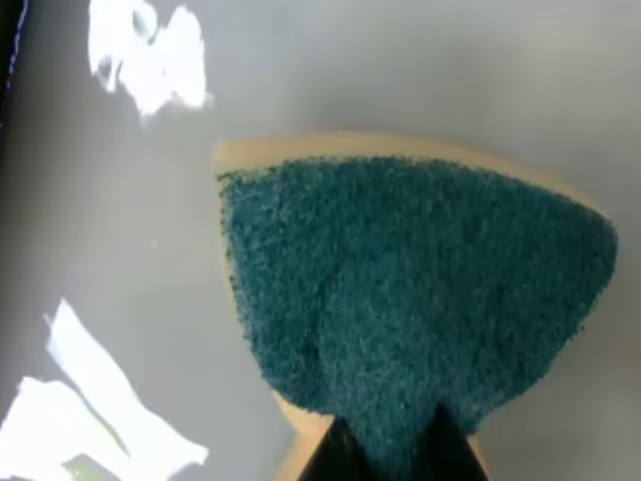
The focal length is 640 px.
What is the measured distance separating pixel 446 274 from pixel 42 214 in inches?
3.10

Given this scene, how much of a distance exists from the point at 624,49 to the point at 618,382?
65 mm

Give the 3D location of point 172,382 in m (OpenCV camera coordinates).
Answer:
(-0.029, 0.028, 0.131)

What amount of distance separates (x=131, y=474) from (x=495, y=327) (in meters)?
0.084

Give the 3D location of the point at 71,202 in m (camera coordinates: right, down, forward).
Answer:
(-0.046, -0.007, 0.125)

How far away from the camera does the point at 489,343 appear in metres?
0.092

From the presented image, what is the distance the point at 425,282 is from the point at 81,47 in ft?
0.250

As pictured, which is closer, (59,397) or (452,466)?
(452,466)

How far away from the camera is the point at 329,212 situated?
0.093m

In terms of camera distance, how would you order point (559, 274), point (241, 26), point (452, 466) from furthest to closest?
point (241, 26) → point (559, 274) → point (452, 466)

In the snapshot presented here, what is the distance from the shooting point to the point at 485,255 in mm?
92

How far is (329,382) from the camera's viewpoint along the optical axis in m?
0.093

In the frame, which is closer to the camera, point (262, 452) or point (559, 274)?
point (559, 274)

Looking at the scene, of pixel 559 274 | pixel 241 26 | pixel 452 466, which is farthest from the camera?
pixel 241 26

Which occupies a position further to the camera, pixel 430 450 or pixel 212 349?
pixel 212 349

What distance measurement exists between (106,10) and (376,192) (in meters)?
0.063

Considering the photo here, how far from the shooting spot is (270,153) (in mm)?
120

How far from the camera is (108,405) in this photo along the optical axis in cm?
13.3

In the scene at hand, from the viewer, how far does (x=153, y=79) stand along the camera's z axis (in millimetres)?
119

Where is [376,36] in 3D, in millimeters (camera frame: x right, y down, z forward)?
(10, -37, 114)

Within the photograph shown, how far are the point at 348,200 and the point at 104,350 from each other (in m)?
0.065

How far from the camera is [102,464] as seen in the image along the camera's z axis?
13.5 centimetres

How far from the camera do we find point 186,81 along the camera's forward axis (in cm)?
11.9
